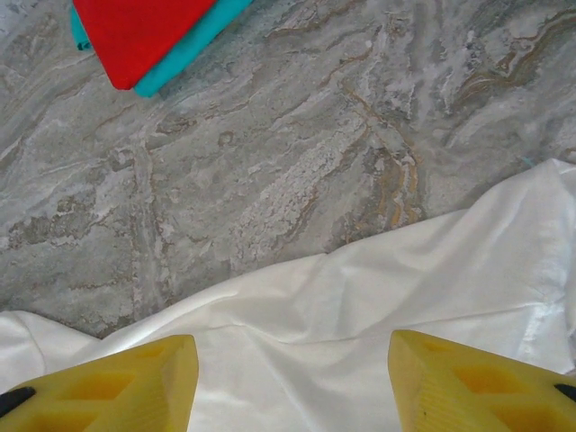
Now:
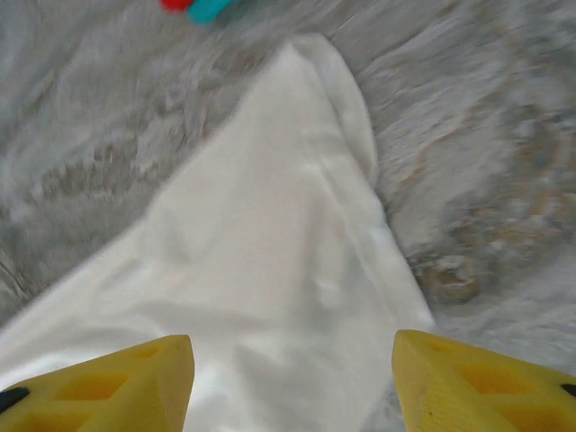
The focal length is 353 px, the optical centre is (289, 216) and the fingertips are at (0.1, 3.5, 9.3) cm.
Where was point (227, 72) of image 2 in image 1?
[168, 133]
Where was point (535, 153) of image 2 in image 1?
[388, 181]
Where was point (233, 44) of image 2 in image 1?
[172, 111]
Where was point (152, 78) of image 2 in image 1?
[107, 140]
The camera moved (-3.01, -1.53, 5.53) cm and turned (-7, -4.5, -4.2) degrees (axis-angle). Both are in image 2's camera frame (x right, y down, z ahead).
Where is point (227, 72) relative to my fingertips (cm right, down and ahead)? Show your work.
In image 1: (168, 133)
Lens distortion: small
Without the rotation = (168, 133) rotated by (7, 4.5, 4.2) degrees = (202, 81)
Shift in x = 202 - 227 = -25 px
Pixels from centre = 202 - 289 = -87 px
Depth = (focal length * move right - pixels from centre * move ahead) / shift = (353 * (-3.01) - (-87) * 5.53) / (-25) = (-1062.53 - (-481.11)) / (-25) = -581.42 / (-25) = 23.3 cm
Right of the camera = (x - centre x) * depth / focal length = (227 - 289) * 23.3 / 353 = -4.1 cm
Down from the camera = (y - centre y) * depth / focal length = (72 - 216) * 23.3 / 353 = -9.5 cm
From the fingertips = (right, down, depth) - fingertips = (-4.1, -9.5, 23.3) - (0.1, 3.5, 9.3) = (-4.2, -13.0, 14.0) cm
Between the fingers? no
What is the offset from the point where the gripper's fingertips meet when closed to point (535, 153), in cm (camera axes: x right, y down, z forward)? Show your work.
In image 1: (388, 181)
Lens distortion: small
Without the rotation = (388, 181) rotated by (7, 4.5, 4.2) degrees = (425, 144)
Shift in x = 425 - 535 = -110 px
Pixels from centre = 425 - 289 = 136 px
Depth = (focal length * move right - pixels from centre * move ahead) / shift = (353 * (-3.01) - 136 * 5.53) / (-110) = (-1062.53 - 752.08) / (-110) = -1814.61 / (-110) = 16.5 cm
Right of the camera: about 11.7 cm
Down from the camera: about -3.0 cm
From the fingertips = (right, down, depth) - fingertips = (11.7, -3.0, 16.5) - (0.1, 3.5, 9.3) = (11.6, -6.5, 7.2) cm
Between the fingers? no
